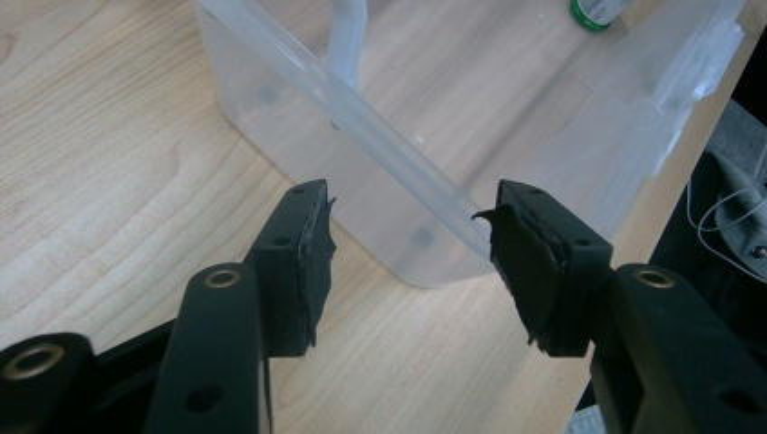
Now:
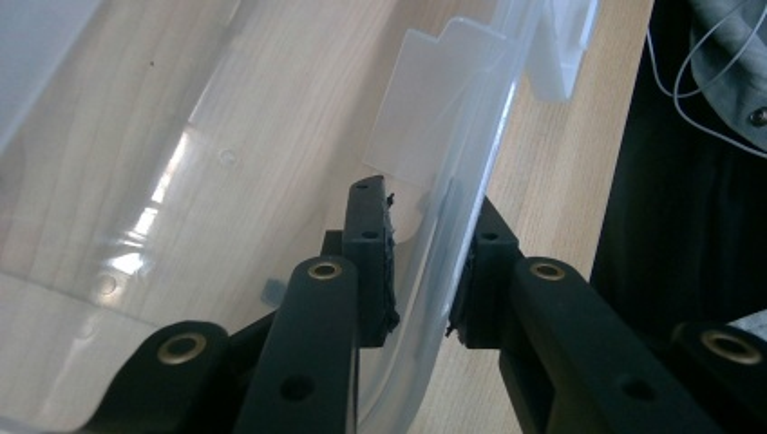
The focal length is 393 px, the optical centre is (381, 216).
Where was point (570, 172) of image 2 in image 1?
[626, 238]
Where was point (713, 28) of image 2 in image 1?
[737, 192]
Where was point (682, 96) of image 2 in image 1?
[704, 230]
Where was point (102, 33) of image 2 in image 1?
[366, 39]
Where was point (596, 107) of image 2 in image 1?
[651, 204]
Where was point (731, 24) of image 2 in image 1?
[751, 192]
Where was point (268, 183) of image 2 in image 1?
[438, 165]
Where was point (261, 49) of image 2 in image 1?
[455, 85]
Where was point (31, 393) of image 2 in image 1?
[256, 232]
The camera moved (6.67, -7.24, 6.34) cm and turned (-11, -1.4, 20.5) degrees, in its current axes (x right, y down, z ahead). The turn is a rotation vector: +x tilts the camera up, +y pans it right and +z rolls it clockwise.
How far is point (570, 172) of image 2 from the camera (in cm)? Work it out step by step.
Same point in image 1: (626, 238)
Lens distortion: small
Without the rotation = (626, 238) rotated by (11, 1.4, -20.5) degrees = (625, 70)
Parallax in y = 70 − 172 = -102 px
Pixels from centre = 70 − 216 = -146 px
Depth = (focal length × move down − pixels from centre × move ahead) / parallax = (393 × (-7.24) − (-146) × 6.34) / (-102) = (-2845.32 − (-925.64)) / (-102) = -1919.68 / (-102) = 18.8 cm
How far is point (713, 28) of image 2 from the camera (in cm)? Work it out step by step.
Same point in image 1: (737, 192)
Lens distortion: small
Without the rotation = (737, 192) rotated by (11, 1.4, -20.5) degrees = (731, -24)
Parallax in y = -24 − 28 = -52 px
Pixels from centre = -24 − 216 = -240 px
Depth = (focal length × move down − pixels from centre × move ahead) / parallax = (393 × (-7.24) − (-240) × 6.34) / (-52) = (-2845.32 − (-1521.6)) / (-52) = -1323.72 / (-52) = 25.5 cm
